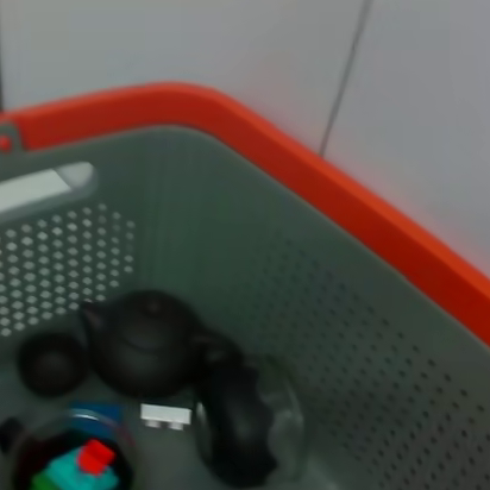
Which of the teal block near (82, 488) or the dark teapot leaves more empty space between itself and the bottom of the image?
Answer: the dark teapot
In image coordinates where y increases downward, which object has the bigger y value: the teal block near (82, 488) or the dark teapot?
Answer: the teal block
